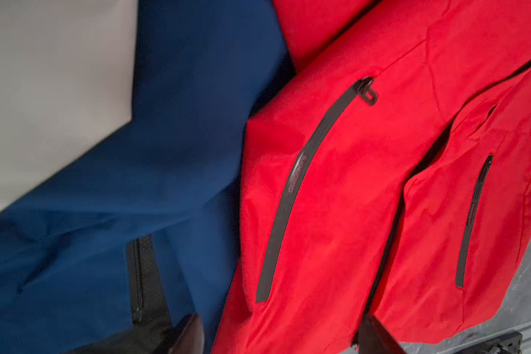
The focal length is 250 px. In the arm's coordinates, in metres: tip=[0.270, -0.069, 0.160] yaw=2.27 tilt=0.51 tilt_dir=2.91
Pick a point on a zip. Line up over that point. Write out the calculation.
Zip: pixel (490, 159)
Where the gripper would land: (228, 247)
Gap right in the picture ≈ 0.351 m
Gap up in the picture ≈ 0.041 m
Picture right, in the arm's axes = (cos(yaw), sin(yaw)) = (cos(2.27), sin(2.27)) = (-0.644, 0.765)
Picture up, in the arm's axes = (-sin(yaw), cos(yaw)) = (-0.765, -0.644)
Move = gap right × picture right + gap up × picture up = 0.351 × (-0.644, 0.765) + 0.041 × (-0.765, -0.644) = (-0.257, 0.242) m
Target = tip + move = (0.270, -0.069) + (-0.257, 0.242) = (0.013, 0.173) m
Distance to move = √((-0.257)² + 0.242²) = 0.353 m
Lined up before moving (within 0.02 m)? 0.353 ≥ 0.02, so no
